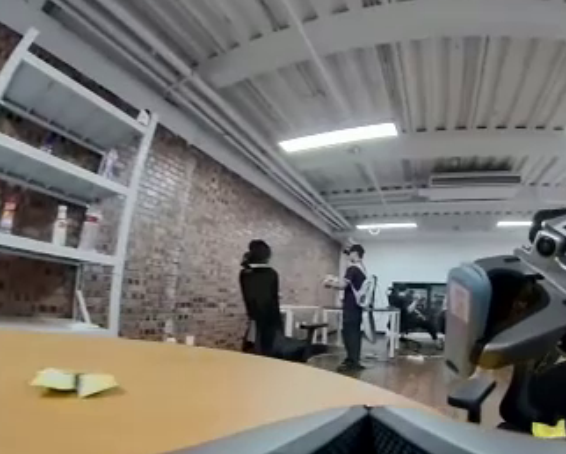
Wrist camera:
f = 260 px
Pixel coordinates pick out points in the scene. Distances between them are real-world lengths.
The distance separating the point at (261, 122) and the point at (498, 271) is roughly 3.40 meters.
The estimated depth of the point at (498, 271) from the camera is 0.17 meters.
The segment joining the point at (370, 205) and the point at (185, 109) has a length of 3.27 meters.
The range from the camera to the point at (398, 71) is 2.19 meters.
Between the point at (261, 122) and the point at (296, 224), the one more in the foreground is the point at (261, 122).
